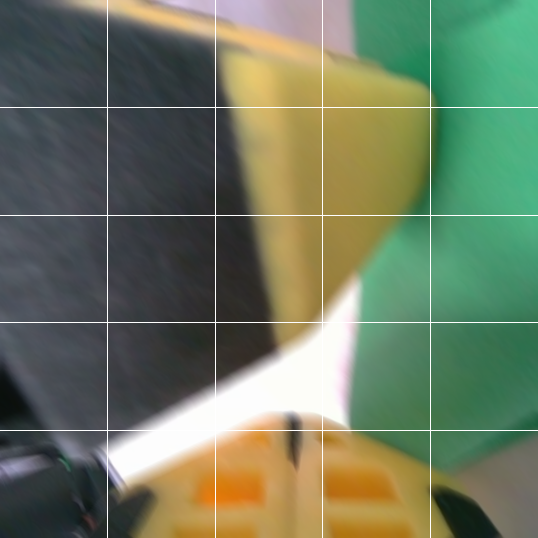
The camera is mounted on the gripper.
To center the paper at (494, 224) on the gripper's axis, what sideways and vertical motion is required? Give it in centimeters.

Roughly 3.0 cm right and 5.0 cm up.

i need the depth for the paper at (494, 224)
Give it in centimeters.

It's 6.7 cm away.

